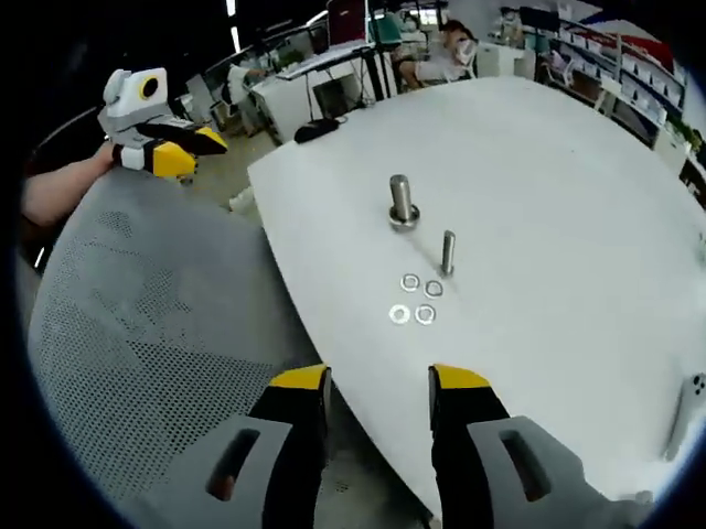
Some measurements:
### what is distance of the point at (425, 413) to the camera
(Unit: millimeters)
160 mm.

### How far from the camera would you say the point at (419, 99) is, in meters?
0.514 m.

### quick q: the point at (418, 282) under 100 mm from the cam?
Nope.

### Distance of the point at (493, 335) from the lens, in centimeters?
18.2 cm.

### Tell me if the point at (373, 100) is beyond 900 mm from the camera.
Nope.

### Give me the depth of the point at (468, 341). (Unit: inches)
7.3 in.

